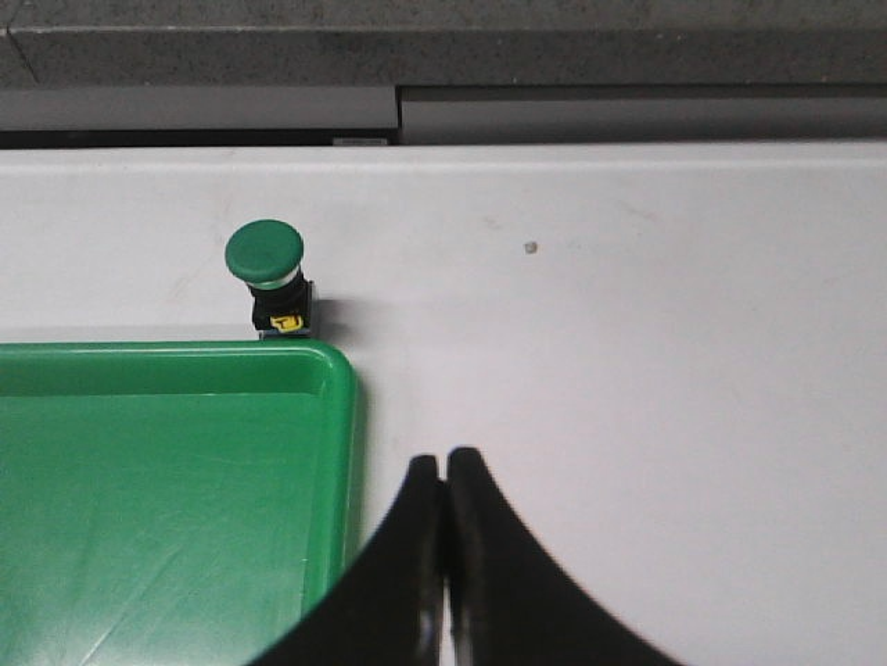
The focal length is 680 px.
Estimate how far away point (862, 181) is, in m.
0.460
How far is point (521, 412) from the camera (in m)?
0.371
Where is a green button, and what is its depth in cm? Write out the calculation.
Location: (266, 249)
Opposite edges: (226, 260), (302, 241)
Size in pixels = sqrt((302 - 226)^2 + (260 - 241)^2) = 78 px
Real size: about 3.8 cm
Distance = focal length * real size / size in pixels = 680 * 3.8 / 78 = 33.1 cm
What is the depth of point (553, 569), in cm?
7.8
